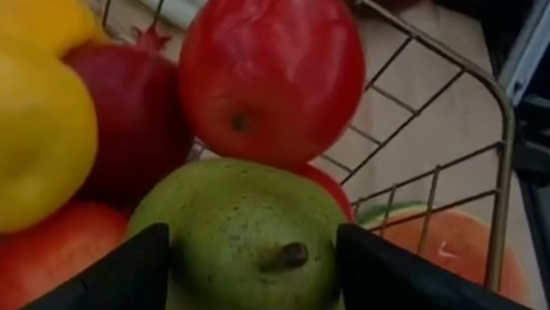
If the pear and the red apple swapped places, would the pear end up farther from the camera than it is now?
yes

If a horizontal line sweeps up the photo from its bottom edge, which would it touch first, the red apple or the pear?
the pear

